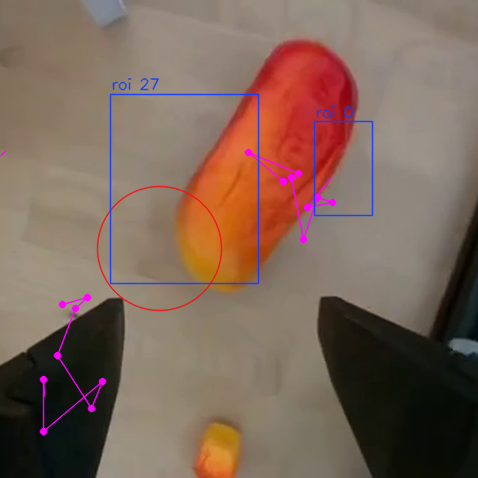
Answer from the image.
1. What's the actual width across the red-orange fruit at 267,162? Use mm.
50
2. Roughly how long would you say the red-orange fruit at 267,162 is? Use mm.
116
